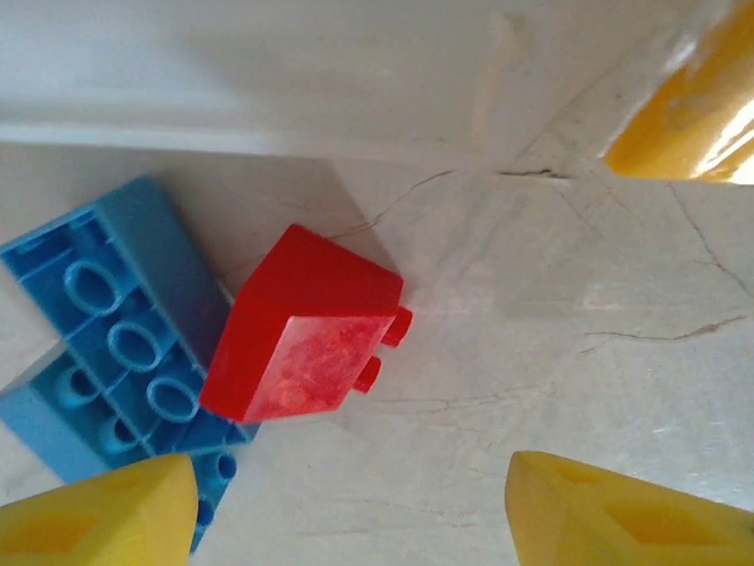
### Judging by the picture, is the blue legos near (118, 333) right of the gripper or left of it?
left

### To bring the blue legos near (118, 333) to the red lego near (309, 327), should the robot move it toward the left or the right side of the image?
right

